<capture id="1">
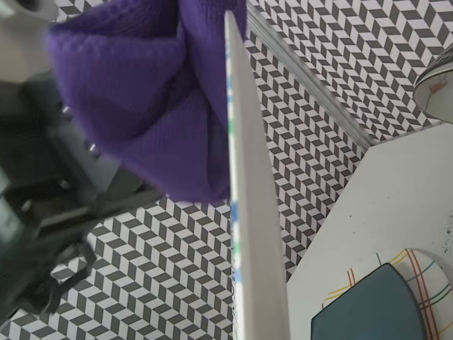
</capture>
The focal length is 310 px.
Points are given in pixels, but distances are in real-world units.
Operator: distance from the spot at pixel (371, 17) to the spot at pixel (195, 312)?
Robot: ~0.670m.
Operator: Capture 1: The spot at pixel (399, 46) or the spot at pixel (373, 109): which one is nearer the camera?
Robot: The spot at pixel (399, 46).
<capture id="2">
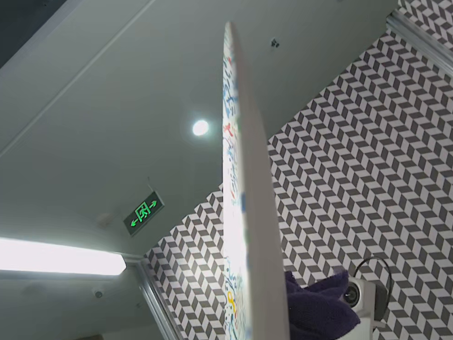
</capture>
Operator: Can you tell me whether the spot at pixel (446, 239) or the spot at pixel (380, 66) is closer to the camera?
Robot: The spot at pixel (446, 239).
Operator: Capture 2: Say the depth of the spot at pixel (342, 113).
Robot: ~0.827m.
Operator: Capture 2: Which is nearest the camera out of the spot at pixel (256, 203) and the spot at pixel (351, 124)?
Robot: The spot at pixel (256, 203).
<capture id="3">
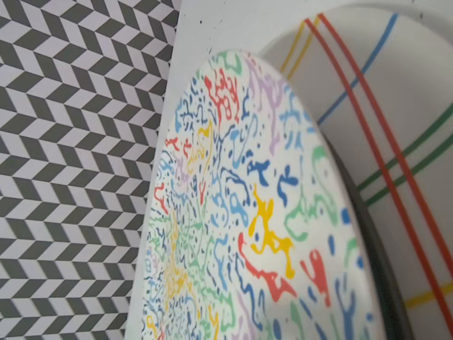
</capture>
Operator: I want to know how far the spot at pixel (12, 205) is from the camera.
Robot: ~0.414m.
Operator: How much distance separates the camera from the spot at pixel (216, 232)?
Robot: ~0.148m.
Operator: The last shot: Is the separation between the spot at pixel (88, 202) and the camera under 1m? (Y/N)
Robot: Y.
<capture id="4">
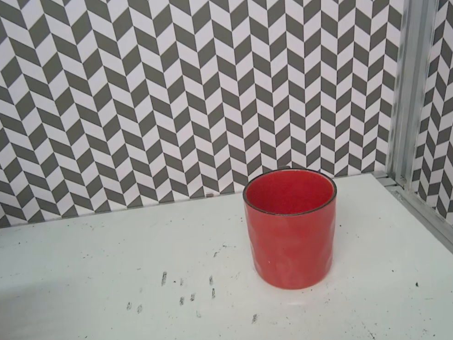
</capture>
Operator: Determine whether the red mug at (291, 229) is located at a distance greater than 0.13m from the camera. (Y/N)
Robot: Y.
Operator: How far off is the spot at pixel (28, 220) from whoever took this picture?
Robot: ~0.493m.
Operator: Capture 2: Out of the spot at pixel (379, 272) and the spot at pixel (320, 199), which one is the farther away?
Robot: The spot at pixel (320, 199).
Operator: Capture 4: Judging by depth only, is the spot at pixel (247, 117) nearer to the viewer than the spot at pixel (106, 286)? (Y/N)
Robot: N.
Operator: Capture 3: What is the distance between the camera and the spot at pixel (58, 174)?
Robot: ~0.433m.
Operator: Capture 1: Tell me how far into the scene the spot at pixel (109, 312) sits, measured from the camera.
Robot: ~0.642m.
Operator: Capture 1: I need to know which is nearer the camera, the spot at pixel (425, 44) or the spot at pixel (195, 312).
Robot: The spot at pixel (425, 44).
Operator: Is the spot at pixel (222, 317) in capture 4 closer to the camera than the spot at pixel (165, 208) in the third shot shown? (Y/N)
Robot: N.
